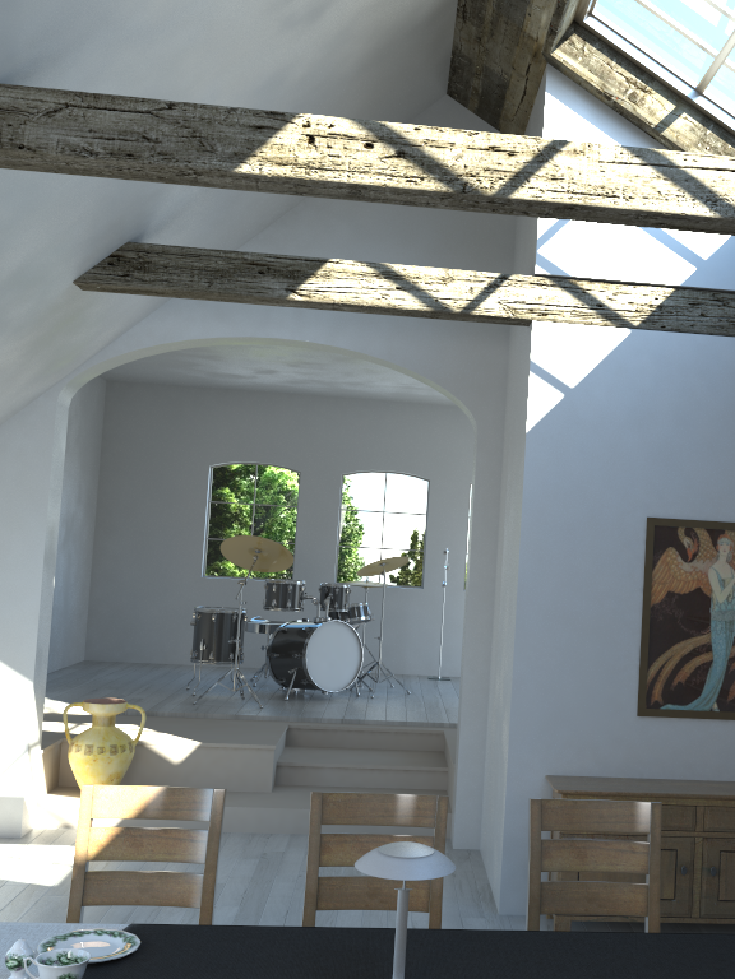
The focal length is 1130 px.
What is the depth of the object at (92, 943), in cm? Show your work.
Opposite edges: (39, 944), (140, 944)
Physical size: about 26.3 cm
Size in pixels = 140 - 39 = 101 px
Distance = focal length * physical size / size in pixels = 1130 * 26.3 / 101 = 294.2 cm
